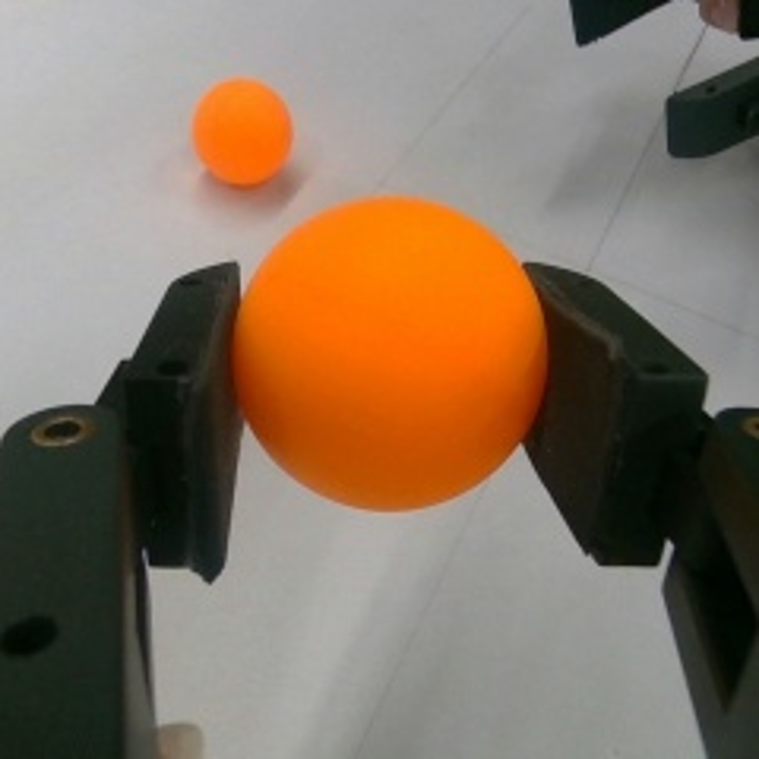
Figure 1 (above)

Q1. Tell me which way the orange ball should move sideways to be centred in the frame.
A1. right

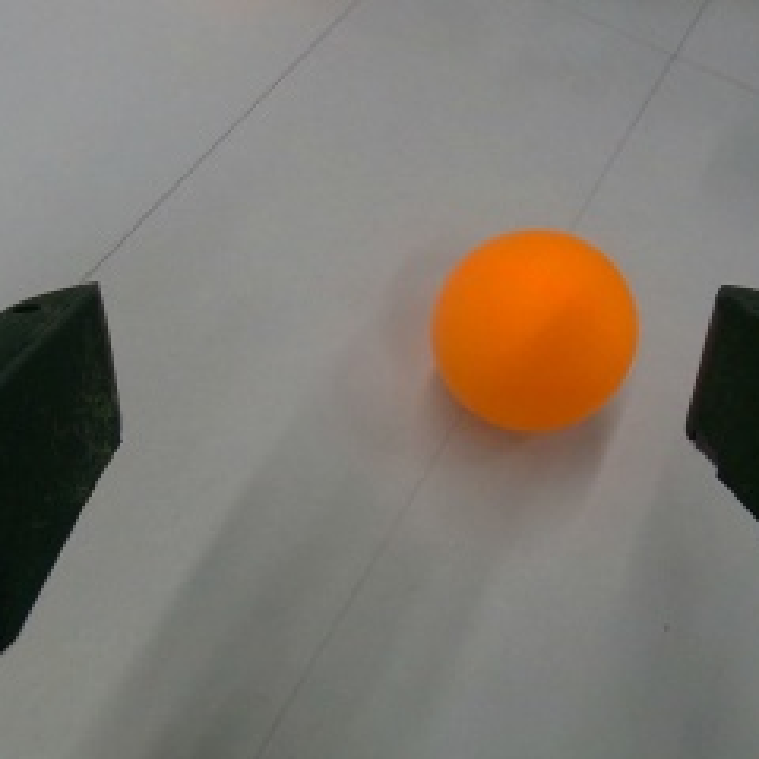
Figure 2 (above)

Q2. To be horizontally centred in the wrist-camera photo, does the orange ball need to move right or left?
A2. left

